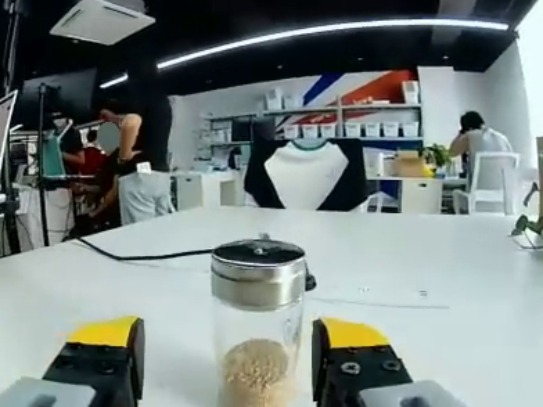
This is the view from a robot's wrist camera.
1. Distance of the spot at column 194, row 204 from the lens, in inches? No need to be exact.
Its depth is about 132 inches.
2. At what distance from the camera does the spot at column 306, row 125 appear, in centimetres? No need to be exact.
Estimated at 509 centimetres.
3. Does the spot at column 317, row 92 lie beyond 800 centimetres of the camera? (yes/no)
no
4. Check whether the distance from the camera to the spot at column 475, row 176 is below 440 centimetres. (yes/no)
yes
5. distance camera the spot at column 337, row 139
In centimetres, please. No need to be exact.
It's about 109 centimetres away.
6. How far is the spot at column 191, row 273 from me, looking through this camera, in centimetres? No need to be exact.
About 43 centimetres.
